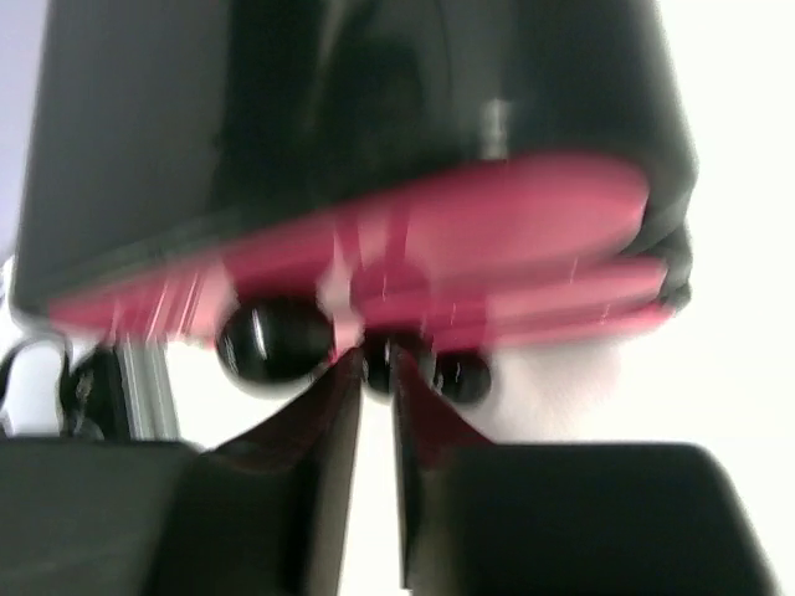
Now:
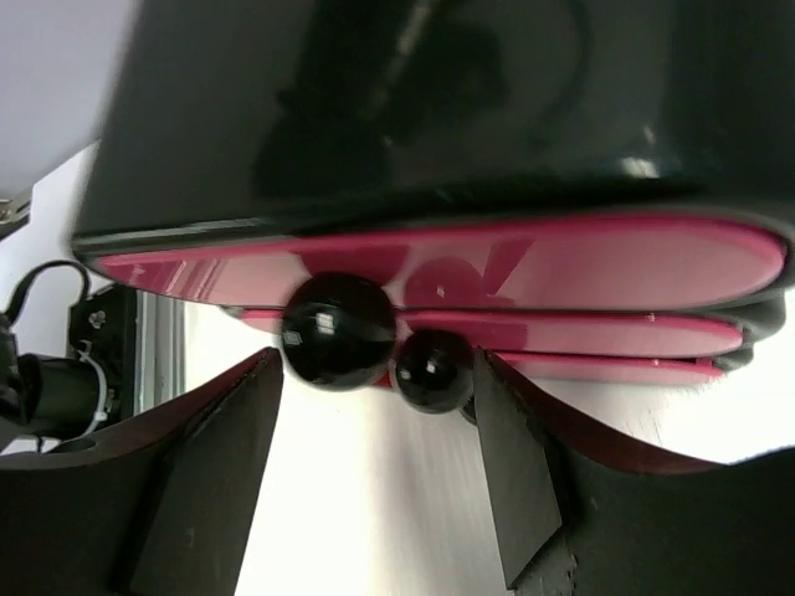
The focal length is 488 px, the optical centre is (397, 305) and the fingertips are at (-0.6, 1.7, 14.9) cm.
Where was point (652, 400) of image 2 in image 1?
[620, 354]
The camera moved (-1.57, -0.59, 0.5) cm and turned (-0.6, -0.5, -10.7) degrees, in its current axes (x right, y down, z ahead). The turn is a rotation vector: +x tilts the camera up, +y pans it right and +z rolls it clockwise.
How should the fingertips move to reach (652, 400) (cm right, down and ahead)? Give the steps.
Match in image 1: (620, 354)
Lens distortion: small
With the camera's turn undone = (620, 354) rotated by (0.6, 0.5, 10.7) degrees = (612, 390)
Parallax in x = 612 - 652 = -40 px
Pixels from centre = 612 - 397 = 215 px
Depth = (focal length * move right - pixels from centre * move ahead) / parallax = (488 * (-1.57) - 215 * 0.5) / (-40) = (-766.16 - 107.5) / (-40) = -873.66 / (-40) = 21.8 cm
Right of the camera ~ 11.5 cm
Down from the camera ~ 4.3 cm
From the fingertips = (right, down, depth) - fingertips = (11.5, 4.3, 21.8) - (-0.6, 1.7, 14.9) = (12.1, 2.6, 6.9) cm
Between the fingers? no
